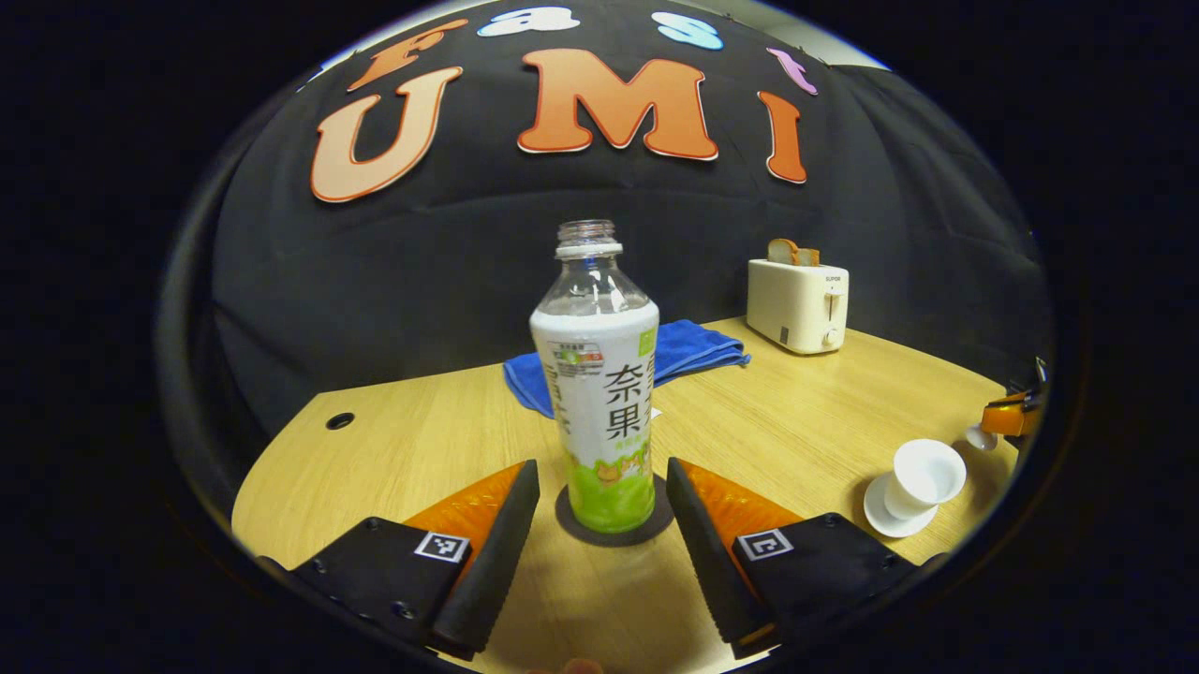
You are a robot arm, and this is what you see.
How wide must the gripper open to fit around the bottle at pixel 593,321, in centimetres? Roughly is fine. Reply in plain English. A grasp on the bottle at pixel 593,321 requires a jaw opening of about 5 centimetres.
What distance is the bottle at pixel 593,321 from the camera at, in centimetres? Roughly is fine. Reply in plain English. The bottle at pixel 593,321 is at a depth of 11 centimetres.
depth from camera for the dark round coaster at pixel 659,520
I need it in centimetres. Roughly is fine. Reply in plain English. The distance between the lens and the dark round coaster at pixel 659,520 is 18 centimetres.
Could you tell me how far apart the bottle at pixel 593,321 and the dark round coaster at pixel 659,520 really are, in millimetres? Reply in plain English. As the crow flies, the bottle at pixel 593,321 to the dark round coaster at pixel 659,520 is 173 millimetres.
